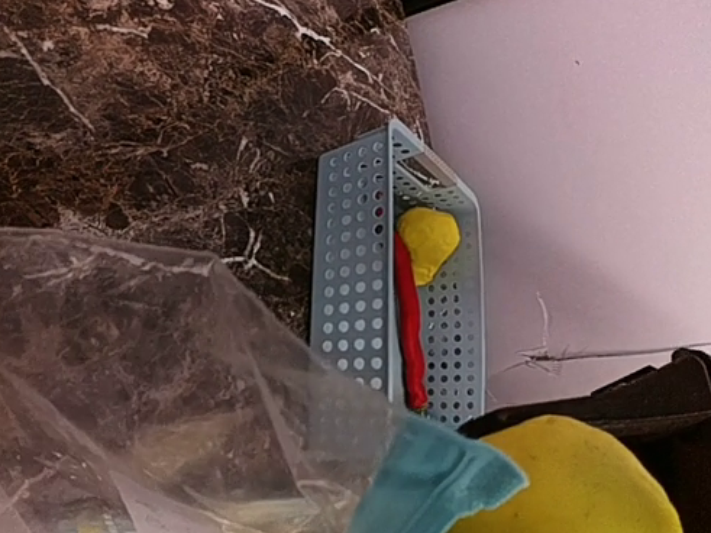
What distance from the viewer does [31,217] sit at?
227 mm

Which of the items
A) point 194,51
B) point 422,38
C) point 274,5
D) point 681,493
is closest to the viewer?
point 681,493

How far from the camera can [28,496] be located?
0.20 m

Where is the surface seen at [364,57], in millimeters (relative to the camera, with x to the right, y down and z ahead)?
(11, -250, 560)

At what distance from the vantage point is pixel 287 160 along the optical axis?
41.9 cm

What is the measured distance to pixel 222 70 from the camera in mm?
363

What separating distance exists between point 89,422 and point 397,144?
1.100 ft

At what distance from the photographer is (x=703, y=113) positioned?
0.55m

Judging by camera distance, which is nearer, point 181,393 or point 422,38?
point 181,393

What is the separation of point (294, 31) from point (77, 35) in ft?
0.79

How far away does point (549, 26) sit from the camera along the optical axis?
2.157 feet

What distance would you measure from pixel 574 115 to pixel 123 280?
63.8 centimetres

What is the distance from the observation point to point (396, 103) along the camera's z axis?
615 millimetres

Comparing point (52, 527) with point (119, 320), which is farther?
point (119, 320)

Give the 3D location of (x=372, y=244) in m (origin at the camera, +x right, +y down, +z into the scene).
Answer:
(0.014, -0.017, 0.388)

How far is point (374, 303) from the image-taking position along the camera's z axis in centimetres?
37.2

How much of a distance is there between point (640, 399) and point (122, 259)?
0.27 m

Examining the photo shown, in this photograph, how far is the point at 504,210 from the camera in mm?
728

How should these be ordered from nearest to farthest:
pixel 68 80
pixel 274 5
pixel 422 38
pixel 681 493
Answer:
1. pixel 681 493
2. pixel 68 80
3. pixel 274 5
4. pixel 422 38

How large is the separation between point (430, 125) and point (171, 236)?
1.856 ft

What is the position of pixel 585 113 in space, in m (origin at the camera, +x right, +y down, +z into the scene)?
(0.332, -0.224, 0.646)

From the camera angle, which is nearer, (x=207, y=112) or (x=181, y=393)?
(x=181, y=393)

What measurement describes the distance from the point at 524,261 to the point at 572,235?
0.08 meters
